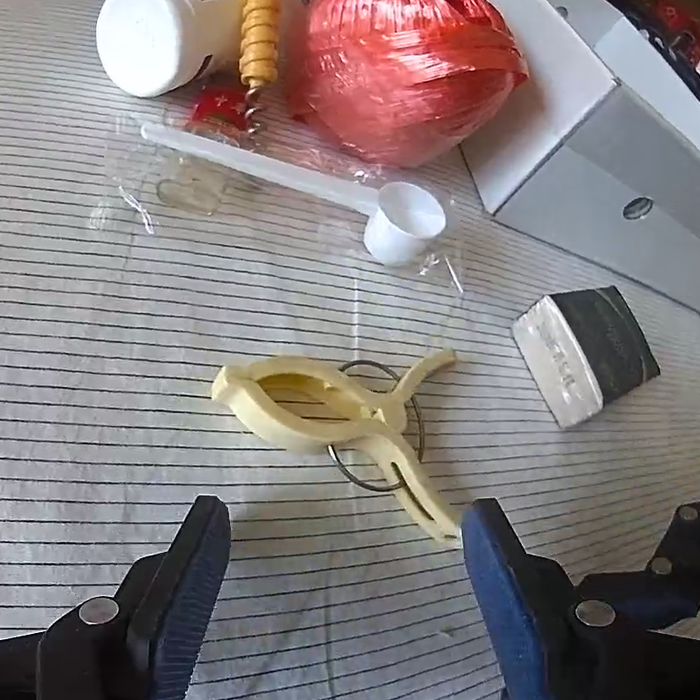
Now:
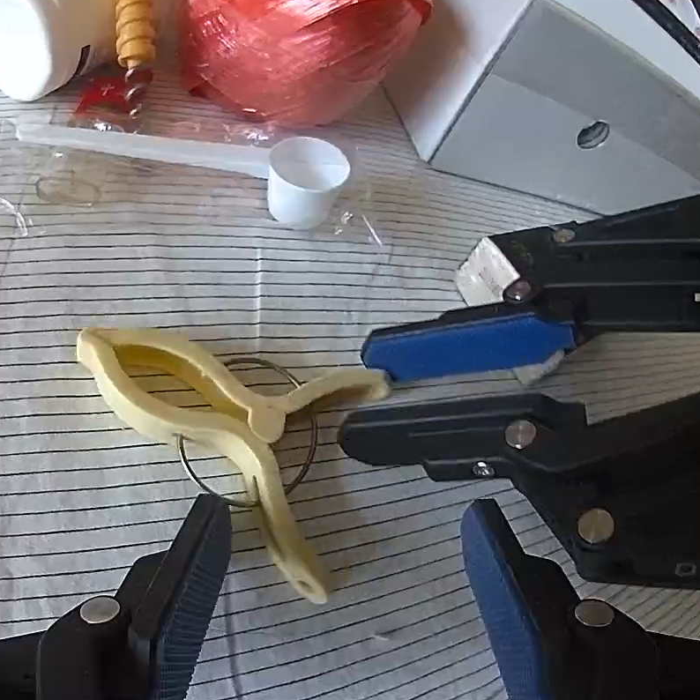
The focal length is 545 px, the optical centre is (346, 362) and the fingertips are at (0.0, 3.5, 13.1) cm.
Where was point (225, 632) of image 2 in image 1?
[322, 622]
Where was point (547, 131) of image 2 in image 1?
[601, 201]
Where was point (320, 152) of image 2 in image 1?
[421, 201]
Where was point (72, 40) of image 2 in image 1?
[199, 48]
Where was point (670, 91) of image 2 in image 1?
out of view
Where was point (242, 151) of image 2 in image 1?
[351, 187]
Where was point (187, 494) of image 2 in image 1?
[296, 497]
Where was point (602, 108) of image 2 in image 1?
[652, 187]
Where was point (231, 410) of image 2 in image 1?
[349, 424]
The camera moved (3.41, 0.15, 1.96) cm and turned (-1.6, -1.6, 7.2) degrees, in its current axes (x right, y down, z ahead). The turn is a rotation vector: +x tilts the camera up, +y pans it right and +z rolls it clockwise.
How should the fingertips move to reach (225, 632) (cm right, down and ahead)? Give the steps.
In image 1: (322, 622)
Lens distortion: too large to triangulate
Depth by eye ≈ 11.3 cm
Right of the camera ≈ -2.8 cm
Down from the camera ≈ 6.3 cm
From the fingertips = (right, down, depth) - fingertips = (-2.8, 6.3, 11.3) - (0.0, 3.5, 13.1) = (-2.8, 2.8, -1.8) cm
Is that point where the fingertips would close? no
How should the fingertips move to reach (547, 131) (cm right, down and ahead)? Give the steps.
In image 1: (601, 201)
Lens distortion: too large to triangulate
Depth by eye ≈ 23.6 cm
Right of the camera ≈ 9.9 cm
Down from the camera ≈ -11.3 cm
From the fingertips = (right, down, depth) - fingertips = (9.9, -11.3, 23.6) - (0.0, 3.5, 13.1) = (9.9, -14.8, 10.5) cm
Is that point where the fingertips would close? no
